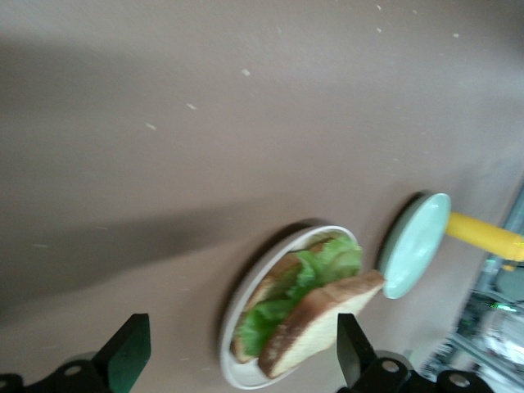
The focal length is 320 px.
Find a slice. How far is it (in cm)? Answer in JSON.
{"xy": [306, 333], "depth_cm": 25.0}
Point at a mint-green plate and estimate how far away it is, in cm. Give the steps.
Pixel: (413, 239)
Endpoints: (385, 296), (436, 193)
Apparent size = sqrt((436 - 385)^2 + (296 - 193)^2) = 115 px
Physical size: about 19.1 cm
Depth = focal length * physical size / apparent size = 320 * 19.1 / 115 = 53.1 cm
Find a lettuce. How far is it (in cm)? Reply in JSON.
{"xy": [337, 262], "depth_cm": 34.2}
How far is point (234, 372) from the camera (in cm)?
32.1
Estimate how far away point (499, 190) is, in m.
0.96
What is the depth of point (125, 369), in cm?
12.4
